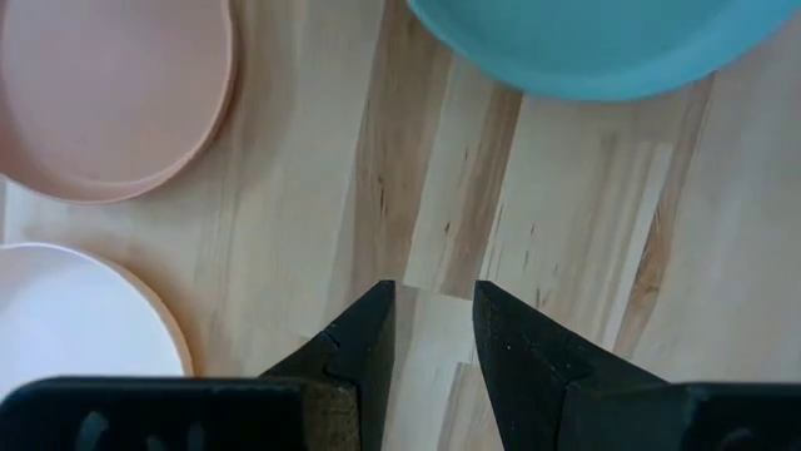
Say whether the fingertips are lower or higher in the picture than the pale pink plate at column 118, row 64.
Lower

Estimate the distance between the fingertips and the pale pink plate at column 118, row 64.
Roughly 0.259 m

